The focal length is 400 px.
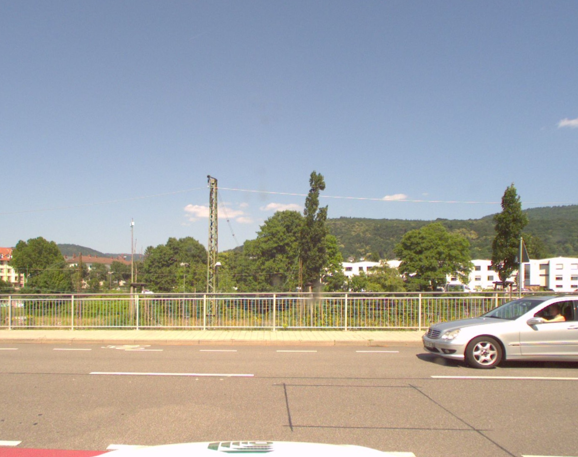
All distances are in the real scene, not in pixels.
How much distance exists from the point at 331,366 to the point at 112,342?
723cm

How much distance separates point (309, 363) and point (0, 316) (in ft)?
50.6

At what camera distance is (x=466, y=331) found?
842 centimetres

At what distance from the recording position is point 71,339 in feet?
37.3

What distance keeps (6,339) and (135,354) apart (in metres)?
5.71

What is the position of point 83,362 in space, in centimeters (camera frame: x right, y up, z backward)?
(-443, -280, -783)

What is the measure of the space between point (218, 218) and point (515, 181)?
18731 millimetres

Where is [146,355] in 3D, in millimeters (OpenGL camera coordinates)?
(-3382, -2925, -8822)

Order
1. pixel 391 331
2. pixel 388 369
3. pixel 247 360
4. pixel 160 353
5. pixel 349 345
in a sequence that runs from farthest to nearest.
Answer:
pixel 391 331, pixel 349 345, pixel 160 353, pixel 247 360, pixel 388 369

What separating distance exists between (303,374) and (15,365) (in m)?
5.89

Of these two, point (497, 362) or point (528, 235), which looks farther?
point (528, 235)

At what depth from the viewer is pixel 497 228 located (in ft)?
54.0

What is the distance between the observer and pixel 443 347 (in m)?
9.15

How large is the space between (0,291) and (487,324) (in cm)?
1888

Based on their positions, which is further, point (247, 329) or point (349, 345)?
point (247, 329)

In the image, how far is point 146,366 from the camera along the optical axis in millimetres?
7518

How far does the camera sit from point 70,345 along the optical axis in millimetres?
10600

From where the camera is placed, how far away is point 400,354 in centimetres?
955

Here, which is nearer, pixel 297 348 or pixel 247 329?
pixel 297 348

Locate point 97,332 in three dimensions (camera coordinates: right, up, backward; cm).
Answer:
(-652, -343, -1256)

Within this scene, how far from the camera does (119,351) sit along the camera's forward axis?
373 inches

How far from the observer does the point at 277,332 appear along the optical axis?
42.4 feet

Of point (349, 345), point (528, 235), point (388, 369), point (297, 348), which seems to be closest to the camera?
point (388, 369)
